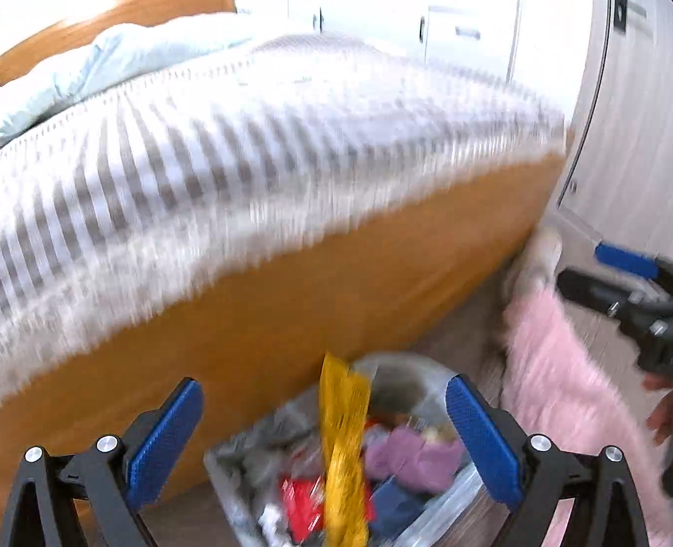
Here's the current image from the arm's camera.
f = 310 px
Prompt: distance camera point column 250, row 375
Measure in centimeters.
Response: About 21 centimeters.

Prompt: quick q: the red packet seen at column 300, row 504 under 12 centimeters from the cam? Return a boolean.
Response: False

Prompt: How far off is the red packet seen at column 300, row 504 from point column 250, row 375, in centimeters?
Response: About 15 centimeters.

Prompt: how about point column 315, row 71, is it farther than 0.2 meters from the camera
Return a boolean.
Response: True

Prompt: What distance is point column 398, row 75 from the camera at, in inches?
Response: About 12 inches.

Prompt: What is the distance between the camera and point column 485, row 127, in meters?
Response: About 0.23 meters.

